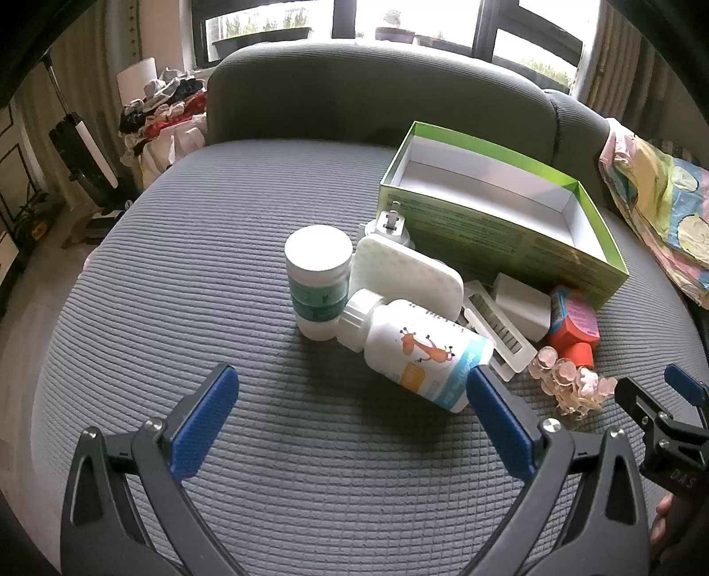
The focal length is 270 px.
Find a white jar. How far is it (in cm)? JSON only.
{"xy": [422, 351], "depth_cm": 14.3}
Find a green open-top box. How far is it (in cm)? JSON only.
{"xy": [532, 208], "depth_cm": 33.5}
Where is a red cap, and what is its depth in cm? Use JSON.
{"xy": [579, 352], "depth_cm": 16.2}
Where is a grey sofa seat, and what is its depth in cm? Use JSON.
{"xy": [333, 471], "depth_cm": 14.2}
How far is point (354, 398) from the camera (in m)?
0.173
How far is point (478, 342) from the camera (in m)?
0.142
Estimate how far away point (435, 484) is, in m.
0.137
